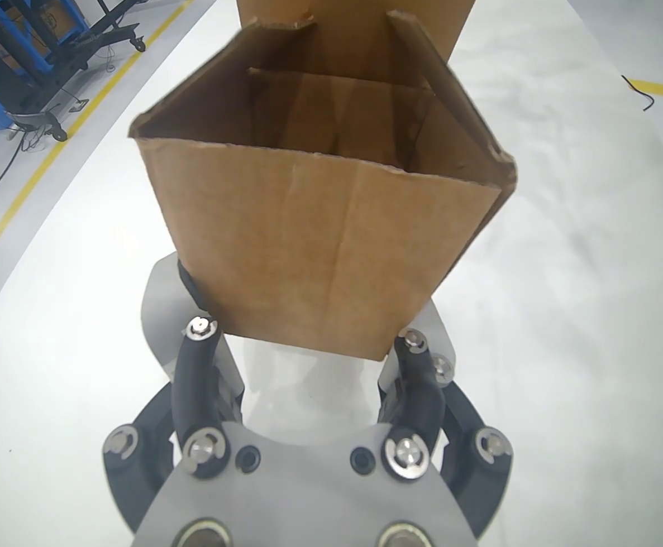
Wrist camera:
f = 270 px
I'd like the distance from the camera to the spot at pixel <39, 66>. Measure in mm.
Approximately 1456 millimetres

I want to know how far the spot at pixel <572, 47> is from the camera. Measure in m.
Approximately 0.314 metres

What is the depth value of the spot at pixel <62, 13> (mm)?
Approximately 1697 millimetres

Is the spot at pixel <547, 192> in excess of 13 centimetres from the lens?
Yes

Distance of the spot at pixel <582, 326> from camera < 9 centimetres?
No

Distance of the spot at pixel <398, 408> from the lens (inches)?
Approximately 2.9 inches

